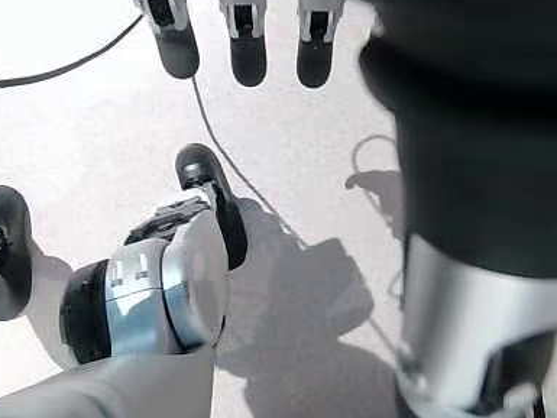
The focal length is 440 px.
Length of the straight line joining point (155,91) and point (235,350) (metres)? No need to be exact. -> 0.42 m
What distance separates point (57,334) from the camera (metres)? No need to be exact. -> 0.69 m
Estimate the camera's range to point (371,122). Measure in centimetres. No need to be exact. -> 67 cm
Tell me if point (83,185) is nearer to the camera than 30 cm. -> no
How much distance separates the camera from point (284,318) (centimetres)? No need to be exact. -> 71 cm
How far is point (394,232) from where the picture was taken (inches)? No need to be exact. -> 27 in
